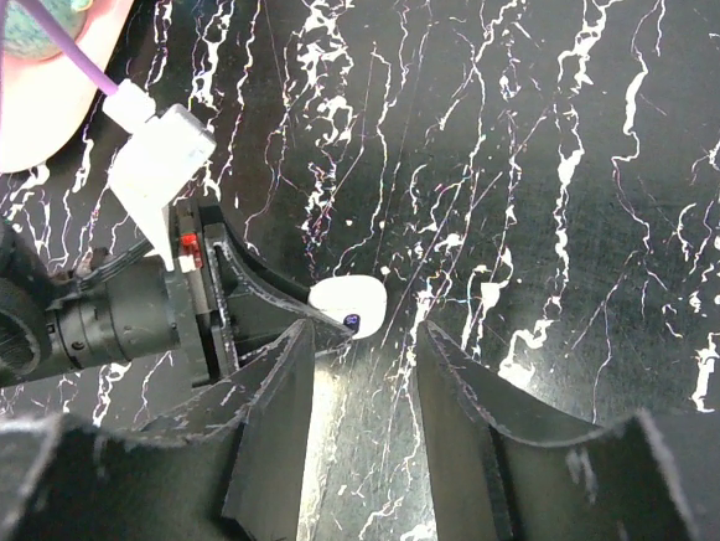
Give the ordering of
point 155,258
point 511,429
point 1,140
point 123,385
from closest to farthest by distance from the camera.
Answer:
point 511,429 < point 155,258 < point 123,385 < point 1,140

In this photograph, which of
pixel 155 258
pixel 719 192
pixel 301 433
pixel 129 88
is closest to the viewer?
pixel 301 433

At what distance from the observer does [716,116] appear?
1.089 ft

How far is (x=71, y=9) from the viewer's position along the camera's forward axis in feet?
1.369

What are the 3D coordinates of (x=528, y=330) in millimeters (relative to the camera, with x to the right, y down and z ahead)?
(120, 43, 343)

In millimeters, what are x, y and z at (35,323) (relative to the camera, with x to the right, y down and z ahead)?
(-152, 25, 227)

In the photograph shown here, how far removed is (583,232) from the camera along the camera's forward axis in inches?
13.50

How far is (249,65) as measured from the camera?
0.432 metres

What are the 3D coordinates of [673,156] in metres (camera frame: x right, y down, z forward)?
(0.221, -0.080, 0.335)

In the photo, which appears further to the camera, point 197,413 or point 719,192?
point 719,192

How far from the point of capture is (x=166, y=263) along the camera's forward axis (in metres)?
0.240

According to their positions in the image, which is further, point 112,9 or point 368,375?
point 112,9

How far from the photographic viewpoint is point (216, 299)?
25.8 cm

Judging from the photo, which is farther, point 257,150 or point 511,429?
point 257,150

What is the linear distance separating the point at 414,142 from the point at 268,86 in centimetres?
14.3

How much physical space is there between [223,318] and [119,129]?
0.294m

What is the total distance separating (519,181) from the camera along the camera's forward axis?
1.178ft

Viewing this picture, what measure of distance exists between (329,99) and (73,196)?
260 millimetres

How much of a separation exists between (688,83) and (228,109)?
363 millimetres

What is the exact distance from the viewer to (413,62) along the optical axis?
394 millimetres

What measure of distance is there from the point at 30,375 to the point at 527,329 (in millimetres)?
305

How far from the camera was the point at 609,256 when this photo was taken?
0.336 m

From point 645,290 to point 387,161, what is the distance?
209mm
